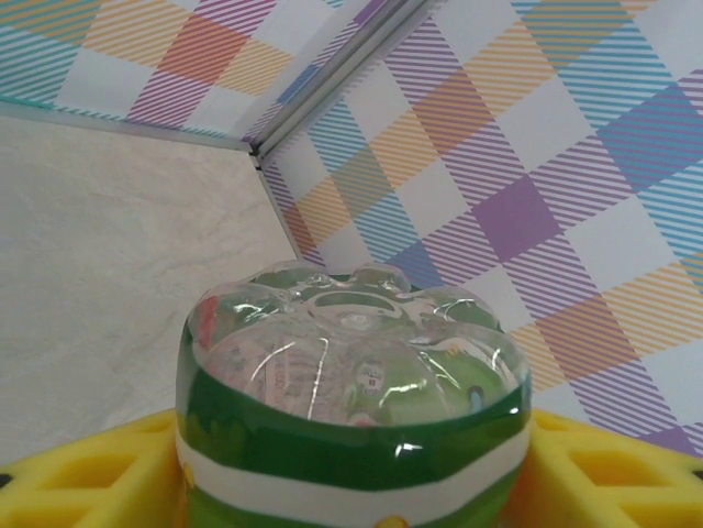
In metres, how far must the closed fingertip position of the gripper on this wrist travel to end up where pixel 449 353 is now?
0.03

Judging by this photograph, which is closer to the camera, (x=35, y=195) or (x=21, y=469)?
(x=21, y=469)

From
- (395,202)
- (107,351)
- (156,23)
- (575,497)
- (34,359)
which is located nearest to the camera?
(575,497)

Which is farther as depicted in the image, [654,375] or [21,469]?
[654,375]

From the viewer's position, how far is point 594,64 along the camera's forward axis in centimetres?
50.6

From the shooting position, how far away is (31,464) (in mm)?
66

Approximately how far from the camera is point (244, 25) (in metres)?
0.53

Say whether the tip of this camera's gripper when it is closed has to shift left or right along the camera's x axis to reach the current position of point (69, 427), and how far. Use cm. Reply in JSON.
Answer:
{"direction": "left", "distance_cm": 22.8}

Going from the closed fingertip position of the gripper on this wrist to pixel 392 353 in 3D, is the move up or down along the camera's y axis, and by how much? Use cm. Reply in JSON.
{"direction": "up", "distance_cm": 2.1}

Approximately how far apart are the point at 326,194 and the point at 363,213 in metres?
0.08

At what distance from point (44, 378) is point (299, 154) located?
524mm

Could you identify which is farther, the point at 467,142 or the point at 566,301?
the point at 467,142

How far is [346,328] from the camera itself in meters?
0.08

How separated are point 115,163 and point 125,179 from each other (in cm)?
2.3

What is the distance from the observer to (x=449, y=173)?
24.29 inches

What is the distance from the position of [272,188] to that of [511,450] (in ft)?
2.45

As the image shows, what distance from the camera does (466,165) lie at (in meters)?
0.60

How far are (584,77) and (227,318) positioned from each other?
0.58 m

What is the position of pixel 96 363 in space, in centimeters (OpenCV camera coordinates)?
(-22.7, 8.9, 39.0)

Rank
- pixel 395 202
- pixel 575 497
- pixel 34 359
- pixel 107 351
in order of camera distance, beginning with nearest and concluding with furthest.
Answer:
pixel 575 497, pixel 34 359, pixel 107 351, pixel 395 202

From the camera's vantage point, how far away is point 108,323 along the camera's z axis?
41.4 centimetres

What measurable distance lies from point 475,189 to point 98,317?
0.48m

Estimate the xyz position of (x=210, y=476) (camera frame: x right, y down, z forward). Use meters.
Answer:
(-0.020, 0.031, 0.063)

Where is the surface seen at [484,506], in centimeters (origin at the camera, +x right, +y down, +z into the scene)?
(2.2, 3.7, 6.6)

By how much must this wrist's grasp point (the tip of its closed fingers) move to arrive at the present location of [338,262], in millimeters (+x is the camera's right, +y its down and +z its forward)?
(-12, -40, 644)

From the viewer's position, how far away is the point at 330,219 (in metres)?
0.74

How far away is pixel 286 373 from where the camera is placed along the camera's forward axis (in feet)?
0.21
